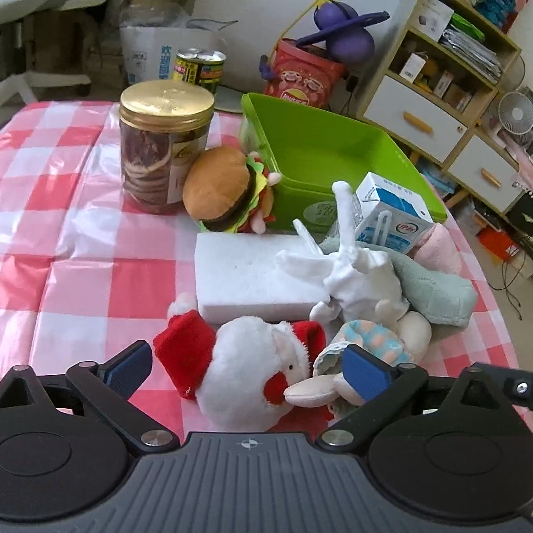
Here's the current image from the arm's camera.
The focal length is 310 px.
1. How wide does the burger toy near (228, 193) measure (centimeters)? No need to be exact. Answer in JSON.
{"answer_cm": 8}
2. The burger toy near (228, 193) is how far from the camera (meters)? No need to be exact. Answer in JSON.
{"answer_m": 0.22}
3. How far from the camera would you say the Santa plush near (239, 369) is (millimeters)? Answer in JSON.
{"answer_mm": 160}
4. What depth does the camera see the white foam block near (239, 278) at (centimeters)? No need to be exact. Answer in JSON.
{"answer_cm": 22}
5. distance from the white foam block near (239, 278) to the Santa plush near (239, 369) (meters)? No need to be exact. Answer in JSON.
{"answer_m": 0.08}
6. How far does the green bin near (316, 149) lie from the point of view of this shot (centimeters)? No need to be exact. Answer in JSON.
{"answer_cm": 43}
